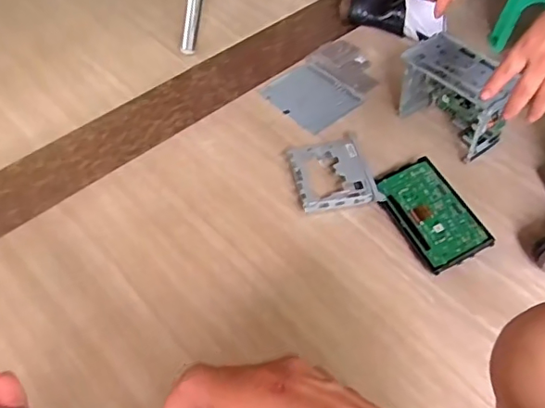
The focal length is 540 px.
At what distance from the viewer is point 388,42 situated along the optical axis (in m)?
1.235

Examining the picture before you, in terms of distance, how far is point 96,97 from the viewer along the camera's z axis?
3.853 ft

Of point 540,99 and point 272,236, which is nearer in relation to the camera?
point 540,99

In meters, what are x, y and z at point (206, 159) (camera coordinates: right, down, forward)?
(-0.128, -0.087, 1.054)

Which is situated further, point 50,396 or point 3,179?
point 3,179

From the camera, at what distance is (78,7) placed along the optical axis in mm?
1387

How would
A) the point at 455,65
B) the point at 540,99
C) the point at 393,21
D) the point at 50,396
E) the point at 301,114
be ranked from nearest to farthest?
the point at 540,99 < the point at 50,396 < the point at 455,65 < the point at 301,114 < the point at 393,21

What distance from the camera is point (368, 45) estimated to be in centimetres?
126.0

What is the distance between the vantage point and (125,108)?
112.4 cm

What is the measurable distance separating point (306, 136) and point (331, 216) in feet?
0.633

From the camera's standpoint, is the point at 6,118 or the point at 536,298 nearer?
the point at 536,298

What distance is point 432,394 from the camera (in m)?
0.786

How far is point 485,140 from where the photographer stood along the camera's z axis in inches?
41.09

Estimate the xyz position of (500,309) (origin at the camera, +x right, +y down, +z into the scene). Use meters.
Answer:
(0.367, 0.169, 0.874)

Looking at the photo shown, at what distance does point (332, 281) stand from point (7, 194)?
2.016ft

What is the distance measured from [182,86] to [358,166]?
1.383ft

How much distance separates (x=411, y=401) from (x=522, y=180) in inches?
19.31

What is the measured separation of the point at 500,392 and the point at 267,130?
0.803 meters

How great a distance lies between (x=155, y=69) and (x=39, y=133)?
285 mm

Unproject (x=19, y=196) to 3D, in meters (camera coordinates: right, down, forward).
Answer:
(-0.469, -0.015, 1.010)

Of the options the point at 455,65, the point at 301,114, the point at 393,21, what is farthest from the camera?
the point at 393,21

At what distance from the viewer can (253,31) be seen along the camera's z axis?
1288 millimetres

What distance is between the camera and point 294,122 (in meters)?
1.090
